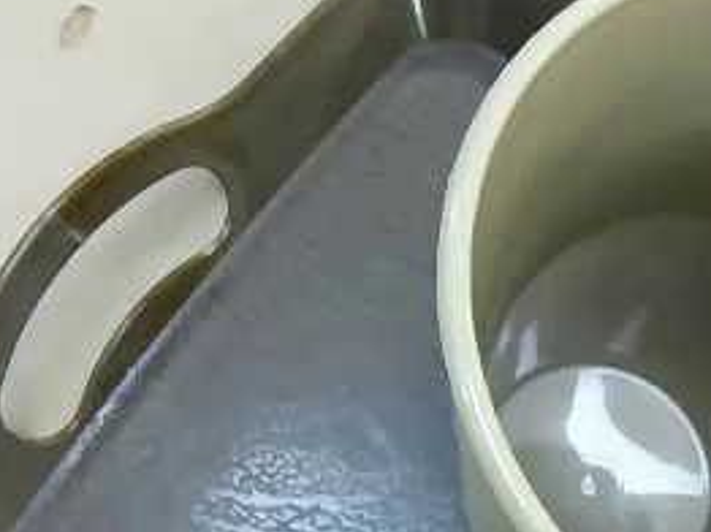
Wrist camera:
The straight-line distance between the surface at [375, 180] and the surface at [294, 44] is 0.044 m.
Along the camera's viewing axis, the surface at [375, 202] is 0.270 m out.
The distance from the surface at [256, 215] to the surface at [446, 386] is 0.071 m.
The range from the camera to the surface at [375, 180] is 0.272 m.
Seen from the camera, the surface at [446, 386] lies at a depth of 0.251 m.
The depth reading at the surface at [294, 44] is 0.265 m.
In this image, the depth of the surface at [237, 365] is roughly 0.257 m.
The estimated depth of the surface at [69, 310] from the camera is 0.269 m.
